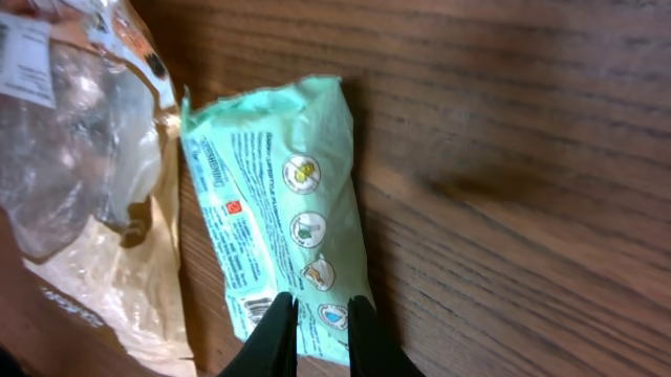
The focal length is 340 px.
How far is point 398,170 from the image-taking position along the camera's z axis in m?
0.128

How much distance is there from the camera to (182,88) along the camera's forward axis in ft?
0.542

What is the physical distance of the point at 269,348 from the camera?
0.064 m

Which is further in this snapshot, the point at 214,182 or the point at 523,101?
the point at 214,182

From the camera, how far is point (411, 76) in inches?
4.63

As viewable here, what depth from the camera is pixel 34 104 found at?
0.562 feet

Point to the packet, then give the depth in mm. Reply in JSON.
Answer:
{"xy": [283, 209], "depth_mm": 111}

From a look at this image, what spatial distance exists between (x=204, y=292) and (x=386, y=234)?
120 mm

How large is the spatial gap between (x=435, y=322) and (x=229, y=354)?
0.420ft

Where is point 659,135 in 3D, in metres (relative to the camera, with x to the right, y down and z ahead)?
(0.090, -0.014, 0.093)

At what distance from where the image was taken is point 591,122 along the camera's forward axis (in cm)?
9.9

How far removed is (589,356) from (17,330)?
0.469 meters

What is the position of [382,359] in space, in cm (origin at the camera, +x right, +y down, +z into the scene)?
(0.9, 3.1, 6.0)

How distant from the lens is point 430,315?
5.36 inches

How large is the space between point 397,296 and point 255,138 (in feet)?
0.282

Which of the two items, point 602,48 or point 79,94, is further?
point 79,94

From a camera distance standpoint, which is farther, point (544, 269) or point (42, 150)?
point (42, 150)

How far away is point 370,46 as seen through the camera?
0.398ft
